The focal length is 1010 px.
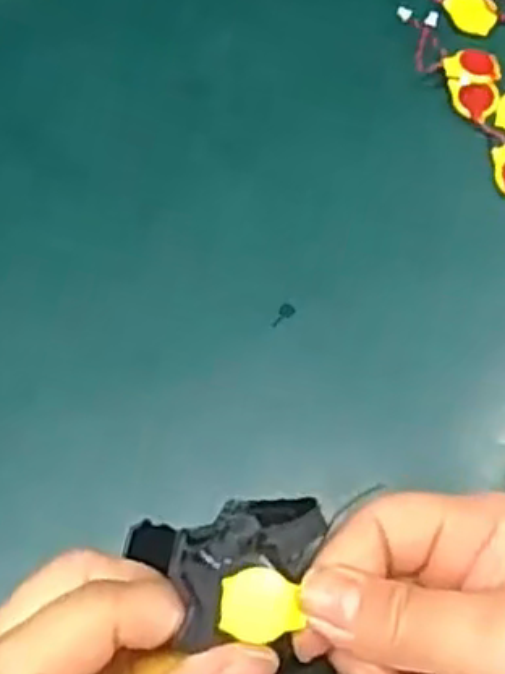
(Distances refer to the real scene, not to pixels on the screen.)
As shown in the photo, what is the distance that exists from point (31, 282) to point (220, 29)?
0.447 feet

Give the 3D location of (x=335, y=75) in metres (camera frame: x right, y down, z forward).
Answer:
(0.036, -0.114, 0.434)

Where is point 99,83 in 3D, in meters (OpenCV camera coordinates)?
(-0.066, -0.109, 0.436)

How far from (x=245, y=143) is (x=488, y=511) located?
203 mm

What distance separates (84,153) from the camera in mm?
431

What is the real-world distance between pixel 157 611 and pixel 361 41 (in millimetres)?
263

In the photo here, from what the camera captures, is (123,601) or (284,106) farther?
(284,106)

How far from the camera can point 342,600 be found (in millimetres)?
287

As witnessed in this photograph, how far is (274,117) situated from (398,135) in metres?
0.06

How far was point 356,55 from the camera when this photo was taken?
43.4 centimetres

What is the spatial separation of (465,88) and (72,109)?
169 mm

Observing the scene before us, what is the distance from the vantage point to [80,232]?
42.8cm

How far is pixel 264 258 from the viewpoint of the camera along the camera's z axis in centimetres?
42.7

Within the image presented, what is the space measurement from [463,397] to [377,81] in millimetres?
142

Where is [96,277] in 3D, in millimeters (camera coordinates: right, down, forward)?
(-64, -25, 425)

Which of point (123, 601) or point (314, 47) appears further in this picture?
point (314, 47)

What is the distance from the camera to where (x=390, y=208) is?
1.396 ft

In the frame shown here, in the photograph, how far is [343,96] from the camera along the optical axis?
1.418 ft

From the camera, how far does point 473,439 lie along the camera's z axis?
15.72 inches

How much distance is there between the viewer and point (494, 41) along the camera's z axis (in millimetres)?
433
